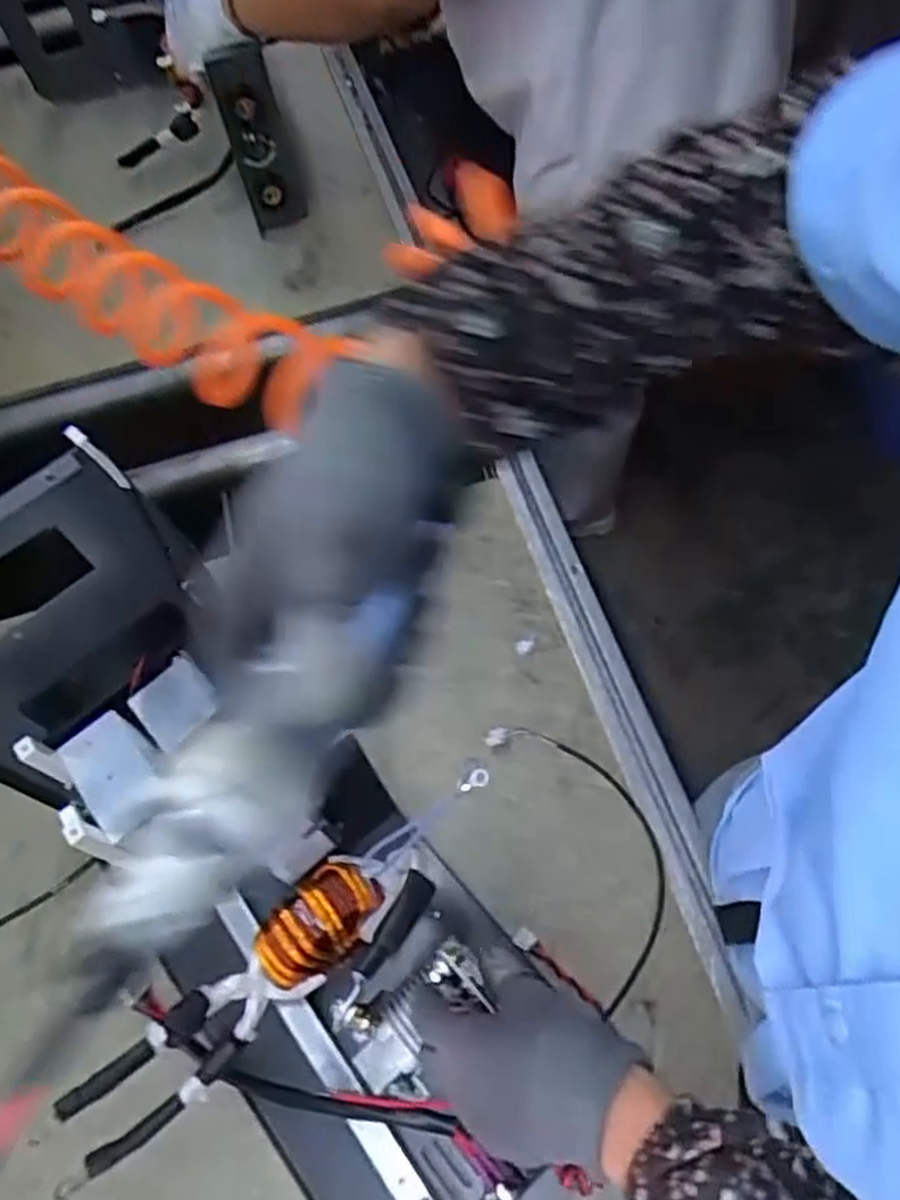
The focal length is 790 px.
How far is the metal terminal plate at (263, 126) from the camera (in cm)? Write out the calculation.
Edge pixels: (227, 46), (291, 226)
True size ≈ 21.8 cm
Apparent size = √((291 − 227)² + (226 − 46)²) = 191 px
Depth = focal length × true size / apparent size = 790 × 21.8 / 191 = 90.2 cm
